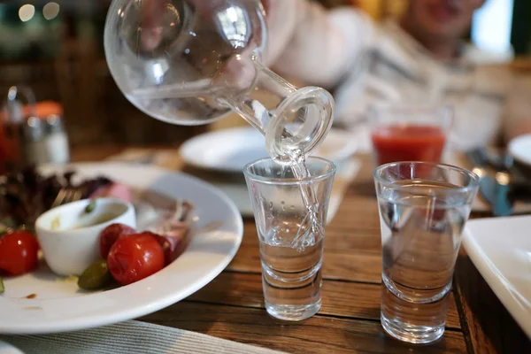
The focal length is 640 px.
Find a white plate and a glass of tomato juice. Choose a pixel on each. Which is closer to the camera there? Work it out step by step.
White plate: at (252, 148), depth ≈ 74.2 cm
Glass of tomato juice: at (409, 132), depth ≈ 60.6 cm
Compare the depths: 60.6 < 74.2
Answer: glass of tomato juice
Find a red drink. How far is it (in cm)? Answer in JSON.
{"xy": [408, 142], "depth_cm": 58.3}
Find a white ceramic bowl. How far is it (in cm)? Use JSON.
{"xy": [79, 232], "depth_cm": 45.1}
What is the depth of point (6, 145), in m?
0.71
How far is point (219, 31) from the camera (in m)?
0.45
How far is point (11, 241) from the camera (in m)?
0.46
